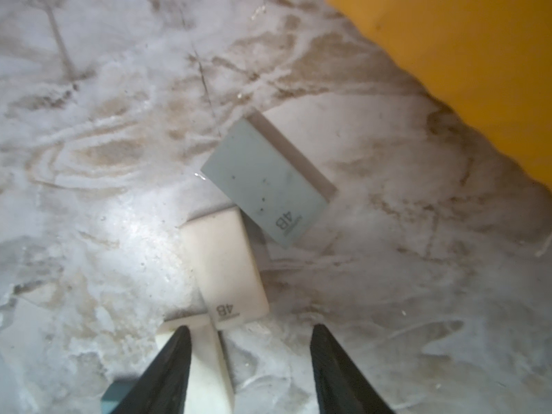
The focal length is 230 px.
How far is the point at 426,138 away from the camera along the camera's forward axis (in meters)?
0.10

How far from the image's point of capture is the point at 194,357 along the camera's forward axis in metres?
0.10

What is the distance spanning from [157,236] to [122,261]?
0.065 ft

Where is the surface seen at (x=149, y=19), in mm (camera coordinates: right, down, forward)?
(-47, -65, 81)

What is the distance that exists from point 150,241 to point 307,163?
0.240ft

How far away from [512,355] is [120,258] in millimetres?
180

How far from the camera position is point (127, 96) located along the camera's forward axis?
8.5cm

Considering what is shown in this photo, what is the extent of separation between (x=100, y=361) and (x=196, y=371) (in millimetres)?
51

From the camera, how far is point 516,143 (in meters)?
0.08

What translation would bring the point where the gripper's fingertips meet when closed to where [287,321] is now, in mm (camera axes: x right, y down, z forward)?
(14, -2, 12)

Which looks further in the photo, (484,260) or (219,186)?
(484,260)

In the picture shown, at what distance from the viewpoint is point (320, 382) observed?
0.289 ft

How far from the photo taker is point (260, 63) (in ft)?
0.28

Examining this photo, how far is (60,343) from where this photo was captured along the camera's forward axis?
0.10 metres

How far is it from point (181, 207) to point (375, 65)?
9.1 cm

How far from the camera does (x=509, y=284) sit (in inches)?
4.33

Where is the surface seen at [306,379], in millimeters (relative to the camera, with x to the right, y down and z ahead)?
(14, 76, 113)

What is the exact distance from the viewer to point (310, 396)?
0.12 m

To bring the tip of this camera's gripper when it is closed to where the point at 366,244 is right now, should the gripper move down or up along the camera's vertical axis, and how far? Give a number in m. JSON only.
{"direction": "up", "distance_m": 0.035}

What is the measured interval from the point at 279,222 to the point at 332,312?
49 millimetres

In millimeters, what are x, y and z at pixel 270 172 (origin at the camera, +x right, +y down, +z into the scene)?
(-2, -12, 84)

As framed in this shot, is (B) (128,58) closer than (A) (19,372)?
Yes

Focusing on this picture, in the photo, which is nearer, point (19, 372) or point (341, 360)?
point (341, 360)

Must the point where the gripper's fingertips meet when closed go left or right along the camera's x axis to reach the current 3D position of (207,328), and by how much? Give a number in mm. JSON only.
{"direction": "left", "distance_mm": 20}

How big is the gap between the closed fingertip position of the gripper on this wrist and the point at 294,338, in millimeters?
23
